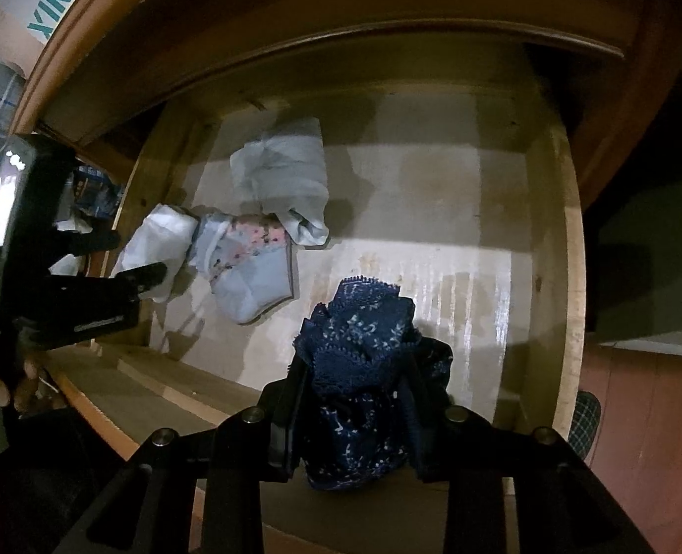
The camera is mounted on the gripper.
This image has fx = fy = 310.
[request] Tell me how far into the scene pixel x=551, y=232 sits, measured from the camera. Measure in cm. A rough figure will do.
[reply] It's about 14 centimetres away.
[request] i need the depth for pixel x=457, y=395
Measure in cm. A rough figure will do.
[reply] Its depth is about 18 centimetres.
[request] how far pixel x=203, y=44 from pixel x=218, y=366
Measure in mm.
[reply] Close to 233 millimetres.
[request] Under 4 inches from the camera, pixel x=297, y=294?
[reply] No
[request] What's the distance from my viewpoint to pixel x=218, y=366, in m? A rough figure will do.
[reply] About 0.24 metres from the camera.
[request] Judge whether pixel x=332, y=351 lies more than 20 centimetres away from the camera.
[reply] No
